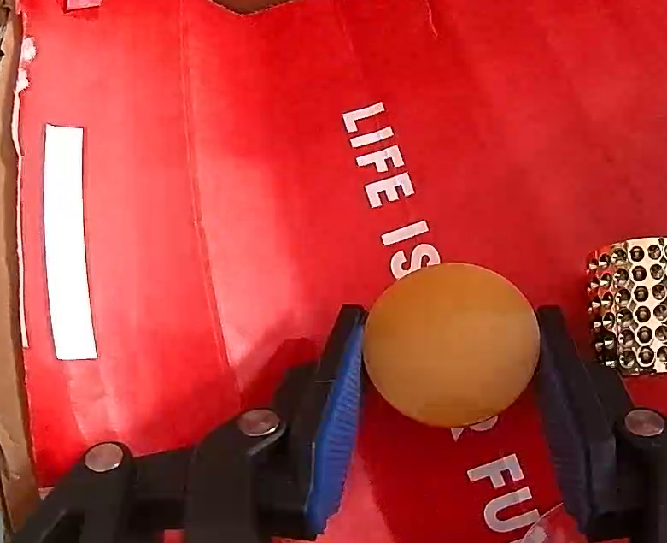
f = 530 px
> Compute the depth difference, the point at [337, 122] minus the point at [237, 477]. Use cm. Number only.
8.8
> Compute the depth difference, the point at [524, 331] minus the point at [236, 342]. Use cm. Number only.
-2.3
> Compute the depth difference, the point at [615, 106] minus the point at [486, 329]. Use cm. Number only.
2.9
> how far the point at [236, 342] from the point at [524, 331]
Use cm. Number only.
6.9
